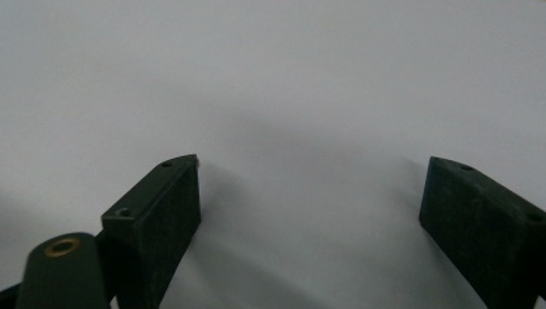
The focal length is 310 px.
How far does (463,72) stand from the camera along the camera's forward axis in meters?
0.13

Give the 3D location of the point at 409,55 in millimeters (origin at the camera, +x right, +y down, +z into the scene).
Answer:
(63, -46, 138)

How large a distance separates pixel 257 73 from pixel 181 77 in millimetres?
33

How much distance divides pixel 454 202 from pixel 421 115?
57 mm

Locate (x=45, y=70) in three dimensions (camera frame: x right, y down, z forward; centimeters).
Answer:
(-10.2, -3.7, 13.7)

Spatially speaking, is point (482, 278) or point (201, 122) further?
point (201, 122)

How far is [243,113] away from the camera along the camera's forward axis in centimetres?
12.4

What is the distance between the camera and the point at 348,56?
0.455 ft

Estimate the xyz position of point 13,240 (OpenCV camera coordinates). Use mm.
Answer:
(-84, 28, 100)

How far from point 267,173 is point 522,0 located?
168mm

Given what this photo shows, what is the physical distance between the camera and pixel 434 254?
0.10 m

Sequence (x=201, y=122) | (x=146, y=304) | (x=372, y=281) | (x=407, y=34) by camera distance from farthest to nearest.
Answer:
(x=407, y=34) > (x=201, y=122) > (x=372, y=281) > (x=146, y=304)

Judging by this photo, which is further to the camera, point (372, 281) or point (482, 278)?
point (372, 281)

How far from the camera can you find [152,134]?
12.0cm

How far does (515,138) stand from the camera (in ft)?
0.38

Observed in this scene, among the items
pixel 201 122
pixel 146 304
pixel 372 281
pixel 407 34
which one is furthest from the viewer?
pixel 407 34

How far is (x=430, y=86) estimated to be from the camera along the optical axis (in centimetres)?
12.9

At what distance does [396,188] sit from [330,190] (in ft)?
0.08

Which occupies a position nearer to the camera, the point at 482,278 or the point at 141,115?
the point at 482,278

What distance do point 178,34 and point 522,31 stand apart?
0.553 feet

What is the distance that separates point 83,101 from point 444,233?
140 millimetres

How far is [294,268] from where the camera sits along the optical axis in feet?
0.31

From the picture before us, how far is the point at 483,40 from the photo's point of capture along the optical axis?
0.14 metres
